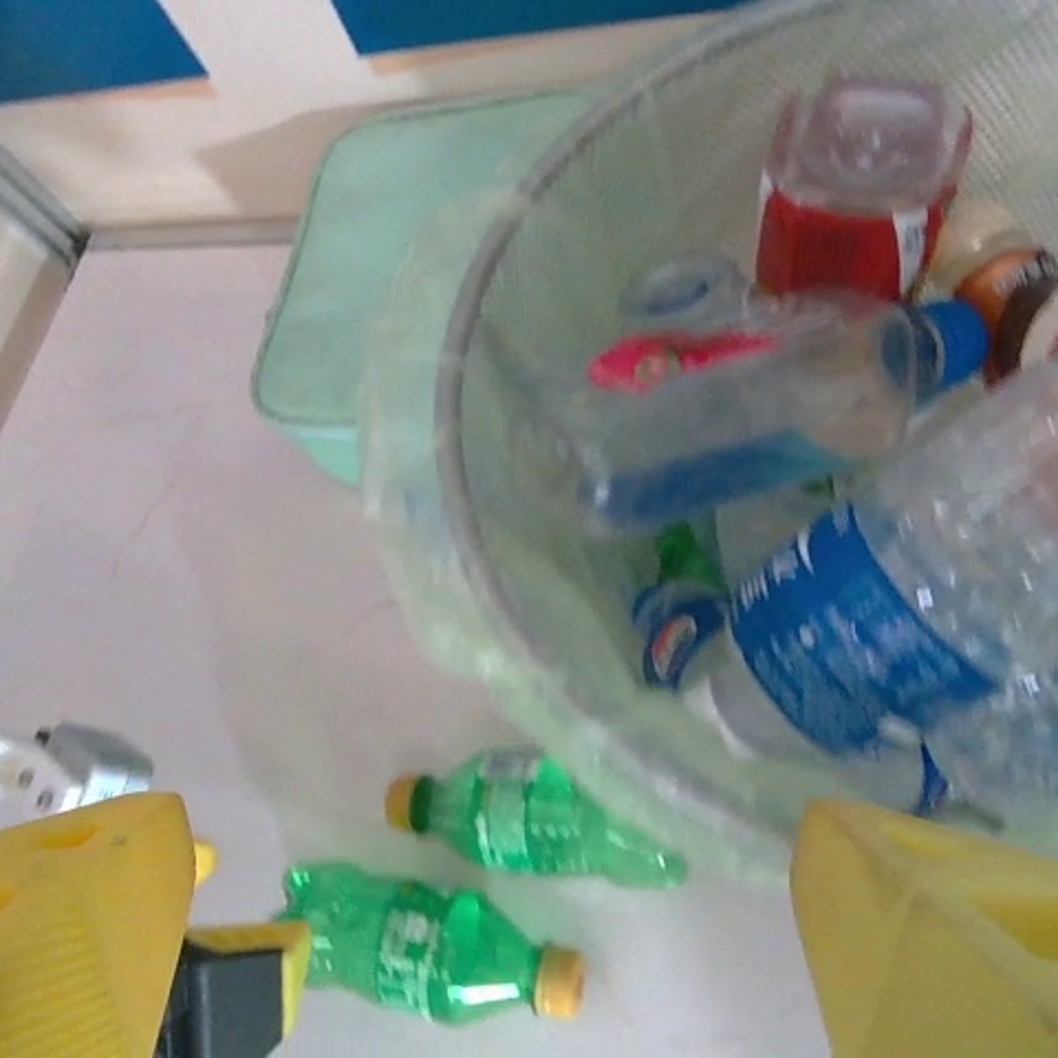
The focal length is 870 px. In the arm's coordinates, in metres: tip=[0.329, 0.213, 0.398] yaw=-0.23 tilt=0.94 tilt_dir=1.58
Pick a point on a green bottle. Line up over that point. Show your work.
Green bottle: pixel (422, 948)
Going straight down, the gripper lands at: (725, 915)
Error right in the image ≈ -0.137 m
Error up in the image ≈ -0.016 m
Image right, in the arm's axes = (cos(yaw), sin(yaw)) = (cos(-0.23), sin(-0.23)) = (0.974, -0.228)
Image up, in the arm's axes = (-sin(yaw), cos(yaw)) = (0.228, 0.974)
Move = error right · image right + error up · image up = -0.137 · (0.974, -0.228) + (-0.016) · (0.228, 0.974) = (-0.137, 0.016) m
Goal = tip + move = (0.329, 0.213) + (-0.137, 0.016) = (0.192, 0.229) m
Length of the move = √((-0.137)² + 0.016²) = 0.138 m
Lined up before moving (within 0.02 m)? 0.138 ≥ 0.02, so no
